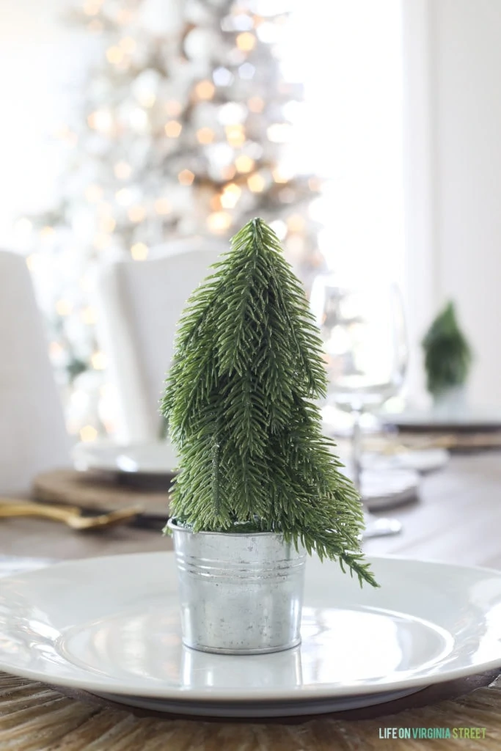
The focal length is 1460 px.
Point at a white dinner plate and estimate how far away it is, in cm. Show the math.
Position in the image: (126, 458)
Edge pixels: (72, 456), (177, 459)
Size in the image = √((177 − 72)² + (459 − 456)²) = 105 px
Physical size ≈ 10.4 cm
Distance = focal length × physical size ÷ size in the image = 1460 × 10.4 ÷ 105 = 144.6 cm
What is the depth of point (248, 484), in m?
0.874
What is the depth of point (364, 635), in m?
0.905
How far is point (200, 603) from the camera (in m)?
0.890
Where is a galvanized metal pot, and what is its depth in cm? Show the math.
Position in the image: (238, 591)
Edge pixels: (167, 525), (300, 637)
Size in the image = √((300 − 167)² + (637 − 525)²) = 174 px
Physical size ≈ 10.5 cm
Distance = focal length × physical size ÷ size in the image = 1460 × 10.5 ÷ 174 = 88.1 cm
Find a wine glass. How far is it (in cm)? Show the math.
Position in the image: (362, 357)
Edge pixels: (355, 285), (378, 535)
Size in the image = √((378 − 355)² + (535 − 285)²) = 251 px
Physical size ≈ 22.4 cm
Distance = focal length × physical size ÷ size in the image = 1460 × 22.4 ÷ 251 = 130.3 cm
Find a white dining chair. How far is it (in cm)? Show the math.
Position in the image: (147, 325)
Edge pixels: (117, 440), (168, 243)
Size in the image = √((168 − 117)² + (440 − 243)²) = 203 px
Physical size ≈ 30.8 cm
Distance = focal length × physical size ÷ size in the image = 1460 × 30.8 ÷ 203 = 221.5 cm
